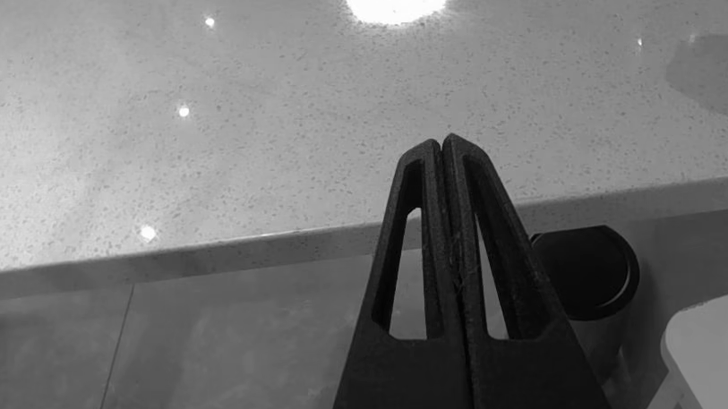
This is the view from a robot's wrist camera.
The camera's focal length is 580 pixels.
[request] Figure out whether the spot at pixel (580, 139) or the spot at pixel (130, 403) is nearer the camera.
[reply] the spot at pixel (580, 139)
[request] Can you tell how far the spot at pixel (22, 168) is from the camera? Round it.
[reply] about 19 inches
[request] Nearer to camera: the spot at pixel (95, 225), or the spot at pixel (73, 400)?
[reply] the spot at pixel (95, 225)
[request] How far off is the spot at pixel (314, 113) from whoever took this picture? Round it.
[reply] about 19 inches
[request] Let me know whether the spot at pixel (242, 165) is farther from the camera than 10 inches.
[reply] yes
